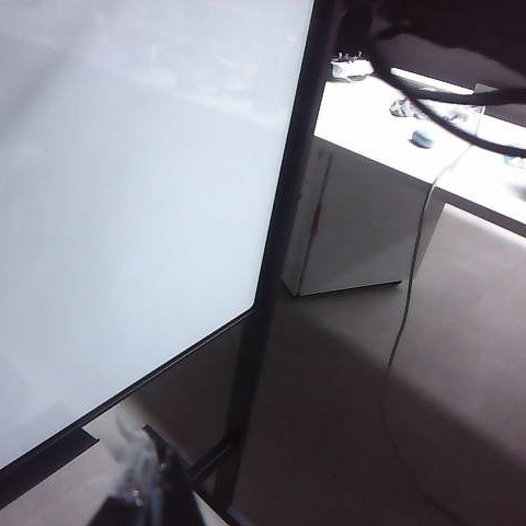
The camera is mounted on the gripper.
What is the distance between the camera and the whiteboard at [63, 161]? Reply in plain English. Estimated at 39.8 centimetres.
aligned with the whiteboard at [63, 161] within 5 centimetres? Write 1 for yes and 0 for no. 0
